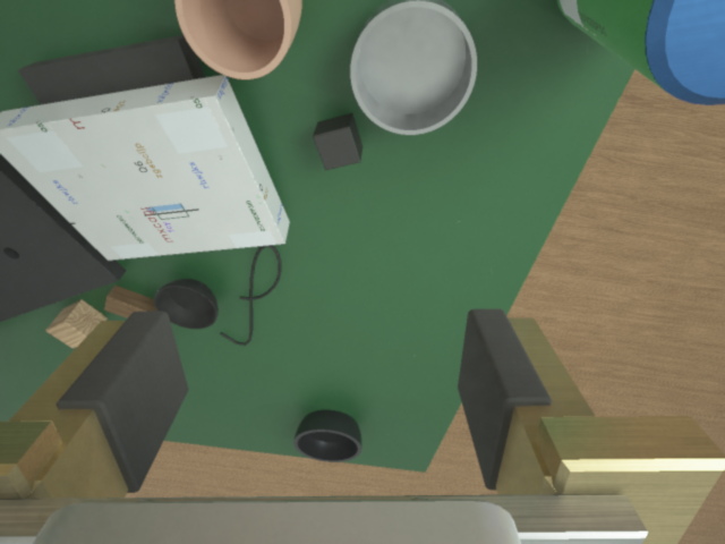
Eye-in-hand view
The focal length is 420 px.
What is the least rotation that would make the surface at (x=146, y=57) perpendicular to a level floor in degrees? 90 degrees
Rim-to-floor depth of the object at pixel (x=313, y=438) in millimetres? 23 millimeters
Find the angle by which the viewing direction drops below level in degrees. 48 degrees
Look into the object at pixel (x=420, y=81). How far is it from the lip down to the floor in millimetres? 25 millimeters
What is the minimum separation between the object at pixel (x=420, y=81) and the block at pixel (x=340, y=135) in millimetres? 14 millimeters
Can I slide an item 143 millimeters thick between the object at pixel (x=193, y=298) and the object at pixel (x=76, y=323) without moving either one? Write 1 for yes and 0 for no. 0
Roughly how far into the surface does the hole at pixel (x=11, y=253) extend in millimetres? 6 millimeters
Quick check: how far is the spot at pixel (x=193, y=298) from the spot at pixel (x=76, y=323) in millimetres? 120 millimeters
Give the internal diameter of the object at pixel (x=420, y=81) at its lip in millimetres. 65 millimeters
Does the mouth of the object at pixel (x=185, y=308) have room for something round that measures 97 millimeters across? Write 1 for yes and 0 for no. 0
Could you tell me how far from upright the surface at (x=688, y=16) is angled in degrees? 90 degrees
